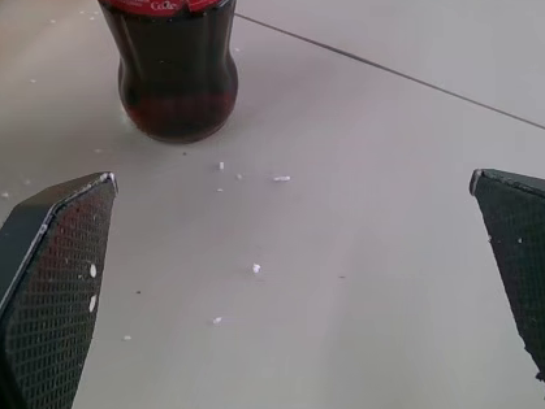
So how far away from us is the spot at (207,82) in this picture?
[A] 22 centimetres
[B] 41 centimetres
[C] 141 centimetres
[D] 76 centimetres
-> [A] 22 centimetres
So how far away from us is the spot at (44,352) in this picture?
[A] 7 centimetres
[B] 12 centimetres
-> [A] 7 centimetres
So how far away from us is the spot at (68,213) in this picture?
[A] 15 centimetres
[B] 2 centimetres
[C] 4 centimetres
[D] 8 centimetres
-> [D] 8 centimetres
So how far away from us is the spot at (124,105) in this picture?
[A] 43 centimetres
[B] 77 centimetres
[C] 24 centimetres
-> [C] 24 centimetres
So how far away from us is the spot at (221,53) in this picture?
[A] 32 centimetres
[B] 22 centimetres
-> [B] 22 centimetres
